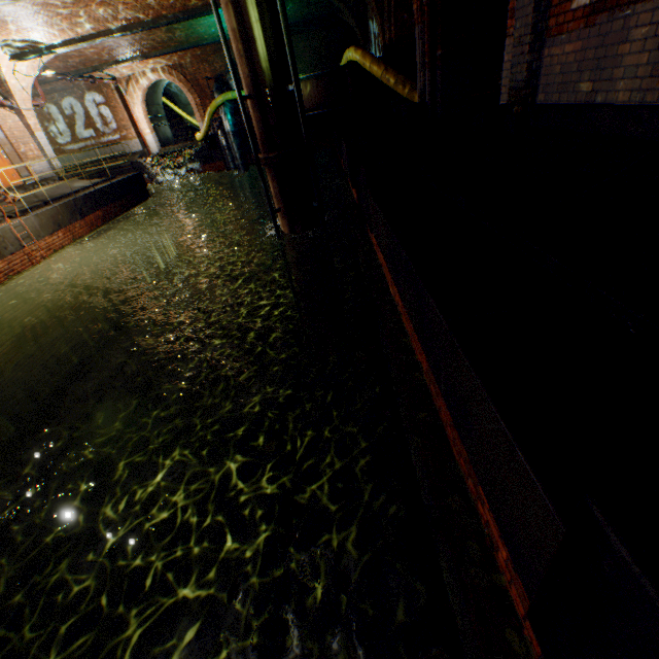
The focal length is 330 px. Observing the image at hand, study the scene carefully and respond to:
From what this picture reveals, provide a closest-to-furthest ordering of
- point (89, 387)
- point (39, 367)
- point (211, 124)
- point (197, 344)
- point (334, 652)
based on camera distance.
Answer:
point (334, 652) → point (39, 367) → point (89, 387) → point (197, 344) → point (211, 124)

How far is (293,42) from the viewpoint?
1900 centimetres

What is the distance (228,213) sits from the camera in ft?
72.6

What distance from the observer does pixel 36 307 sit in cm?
974

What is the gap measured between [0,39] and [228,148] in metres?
9.83

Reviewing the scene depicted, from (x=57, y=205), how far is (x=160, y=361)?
6.21 m

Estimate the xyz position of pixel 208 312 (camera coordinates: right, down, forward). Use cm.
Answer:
(-523, -73, 1424)

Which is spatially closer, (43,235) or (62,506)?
(62,506)

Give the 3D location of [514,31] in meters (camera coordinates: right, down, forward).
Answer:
(2.40, -3.87, 4.28)

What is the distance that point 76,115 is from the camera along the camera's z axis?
67.7 feet

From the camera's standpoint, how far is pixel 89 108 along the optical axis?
2044cm

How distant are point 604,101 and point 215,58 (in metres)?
23.0

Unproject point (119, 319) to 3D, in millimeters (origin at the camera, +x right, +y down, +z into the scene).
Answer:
(-8193, -382, 12883)

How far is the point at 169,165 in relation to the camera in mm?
21000

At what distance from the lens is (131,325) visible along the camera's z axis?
513 inches

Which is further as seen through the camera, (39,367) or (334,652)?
(39,367)

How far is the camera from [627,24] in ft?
9.73

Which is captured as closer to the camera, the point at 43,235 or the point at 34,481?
the point at 34,481

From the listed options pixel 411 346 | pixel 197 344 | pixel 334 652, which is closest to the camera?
pixel 411 346

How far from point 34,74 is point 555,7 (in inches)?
701

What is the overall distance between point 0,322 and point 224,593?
29.0 ft

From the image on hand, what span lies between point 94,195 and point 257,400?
1067cm

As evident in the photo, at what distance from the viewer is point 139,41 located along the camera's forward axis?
14227 mm
